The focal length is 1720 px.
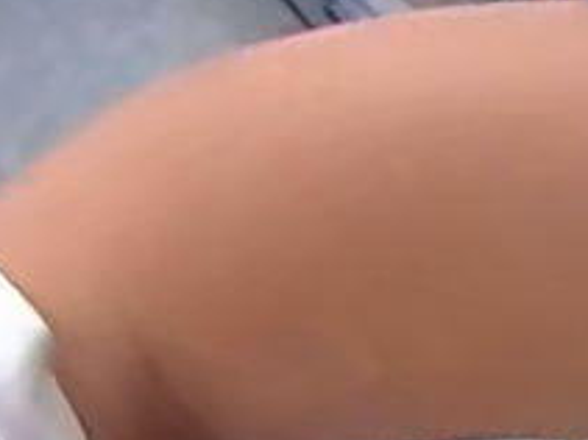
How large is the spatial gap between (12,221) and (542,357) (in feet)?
0.364

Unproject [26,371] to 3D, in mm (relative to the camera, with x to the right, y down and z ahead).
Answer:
(-47, 27, 303)

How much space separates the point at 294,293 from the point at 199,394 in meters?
0.028

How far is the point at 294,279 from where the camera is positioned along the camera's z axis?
1.012ft

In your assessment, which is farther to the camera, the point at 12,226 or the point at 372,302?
the point at 12,226

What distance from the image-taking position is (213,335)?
31.7cm

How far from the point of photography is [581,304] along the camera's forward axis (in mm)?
285

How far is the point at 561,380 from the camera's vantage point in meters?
0.301

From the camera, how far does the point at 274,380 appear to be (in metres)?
0.315

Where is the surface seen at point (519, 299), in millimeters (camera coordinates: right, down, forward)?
(38, 13, 289)

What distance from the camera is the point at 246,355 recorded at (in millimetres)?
316

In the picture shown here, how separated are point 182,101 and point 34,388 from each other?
2.61 inches

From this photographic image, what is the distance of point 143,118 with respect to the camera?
0.340m

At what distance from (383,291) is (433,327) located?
11 mm

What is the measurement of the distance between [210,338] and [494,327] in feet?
0.179

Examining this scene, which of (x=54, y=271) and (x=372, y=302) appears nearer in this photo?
(x=372, y=302)

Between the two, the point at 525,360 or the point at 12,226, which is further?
the point at 12,226

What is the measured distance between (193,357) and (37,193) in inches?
2.06

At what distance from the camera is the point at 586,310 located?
0.286m

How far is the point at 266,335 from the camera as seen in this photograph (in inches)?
12.33

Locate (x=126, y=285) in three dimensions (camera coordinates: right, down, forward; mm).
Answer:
(-32, 13, 328)
